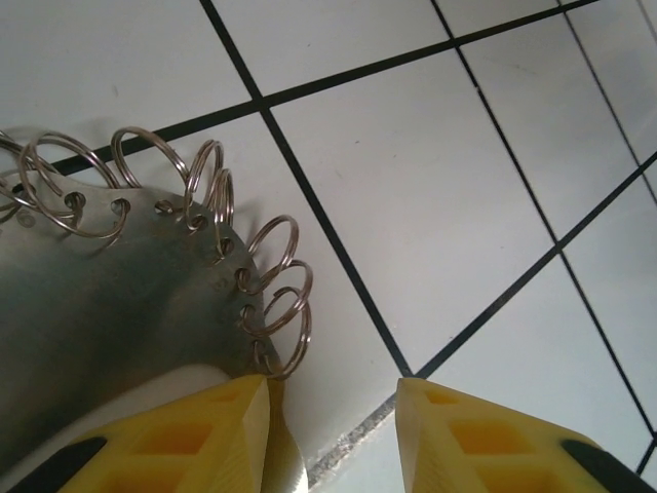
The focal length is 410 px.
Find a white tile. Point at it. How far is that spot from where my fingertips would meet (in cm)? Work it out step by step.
Where the fingertips would meet: pixel (332, 396), depth ≈ 9.4 cm
White tile: pixel (530, 69), depth ≈ 19.5 cm
Forward = object depth - fingertip depth = 19.5 - 9.4 = 10.1 cm
Right of the fingertips ≈ 9.8 cm
Down from the fingertips ≈ -12.1 cm
Distance = √(forward² + right² + down²) = √(10.1² + 9.8² + (-12.1)²) = 18.6 cm
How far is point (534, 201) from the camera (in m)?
0.177
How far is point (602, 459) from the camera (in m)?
0.059
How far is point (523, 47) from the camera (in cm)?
19.6
